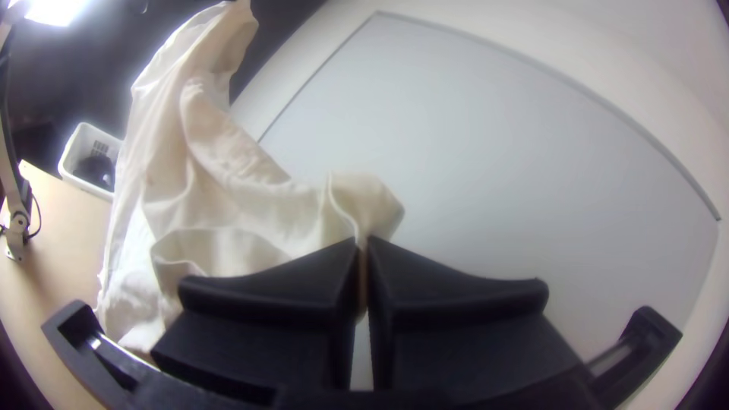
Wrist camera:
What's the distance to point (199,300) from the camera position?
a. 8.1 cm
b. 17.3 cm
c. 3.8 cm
c. 3.8 cm
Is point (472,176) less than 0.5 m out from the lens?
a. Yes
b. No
b. No
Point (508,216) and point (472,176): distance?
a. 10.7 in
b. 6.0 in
b. 6.0 in
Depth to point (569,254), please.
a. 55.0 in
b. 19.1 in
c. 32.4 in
b. 19.1 in
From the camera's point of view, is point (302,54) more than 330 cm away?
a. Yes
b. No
b. No
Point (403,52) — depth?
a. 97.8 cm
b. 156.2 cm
a. 97.8 cm
